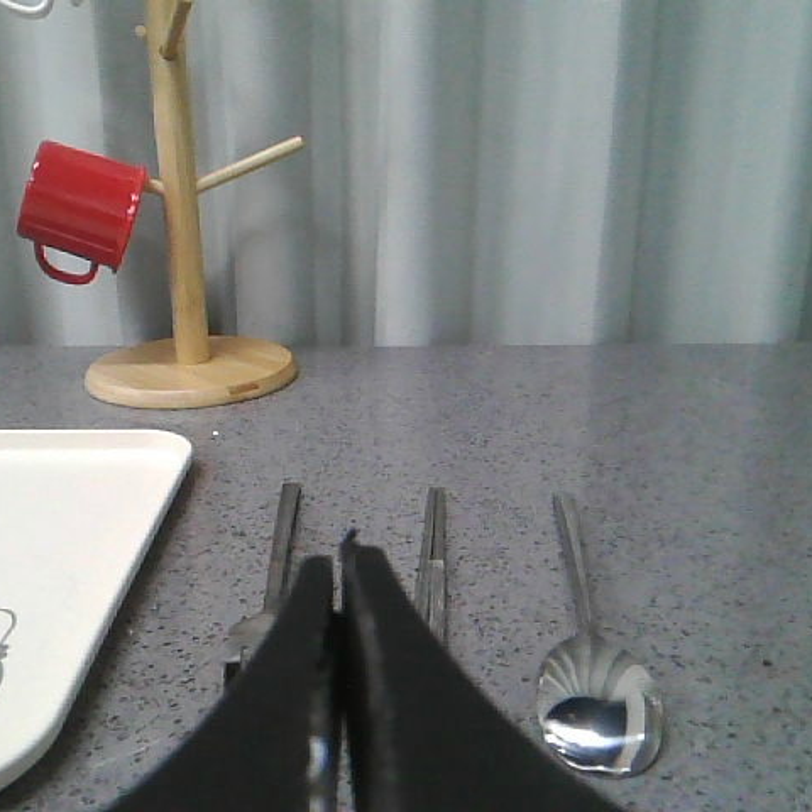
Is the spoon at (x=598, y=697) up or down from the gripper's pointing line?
Down
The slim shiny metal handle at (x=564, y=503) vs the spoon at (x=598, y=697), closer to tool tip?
The spoon
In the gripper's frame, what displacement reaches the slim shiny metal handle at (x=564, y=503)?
10.8 cm to the right, 12.1 cm down and 25.6 cm forward
